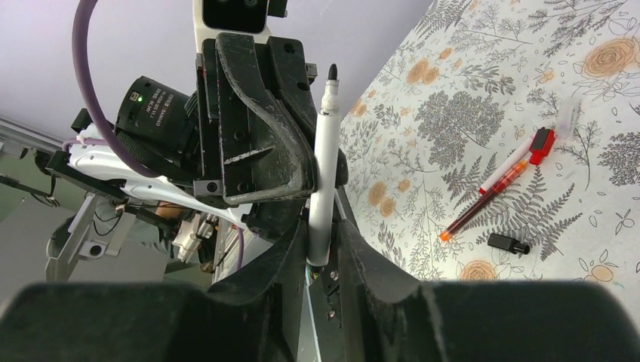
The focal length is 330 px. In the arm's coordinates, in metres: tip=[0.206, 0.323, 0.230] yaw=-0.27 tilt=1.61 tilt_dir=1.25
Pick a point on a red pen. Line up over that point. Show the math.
Red pen: at (514, 173)
Spot straight below the gripper: (559, 328)
Error right in the image ≈ 0.029 m (as if seen from straight overhead; perspective puts the point's pixel left of the landing spot)
Error up in the image ≈ 0.140 m
Image right, in the arm's axes = (cos(yaw), sin(yaw)) = (cos(-0.27), sin(-0.27)) = (0.964, -0.267)
Image up, in the arm's axes = (-sin(yaw), cos(yaw)) = (0.267, 0.964)
Move = error right * image right + error up * image up = 0.029 * (0.964, -0.267) + 0.140 * (0.267, 0.964) = (0.065, 0.127) m
New position = tip + move = (0.206, 0.323) + (0.065, 0.127) = (0.271, 0.450) m
Distance to move = sqrt(0.065^2 + 0.127^2) = 0.143 m
Lined up before moving (within 0.02 m)? 0.143 >= 0.02, so no
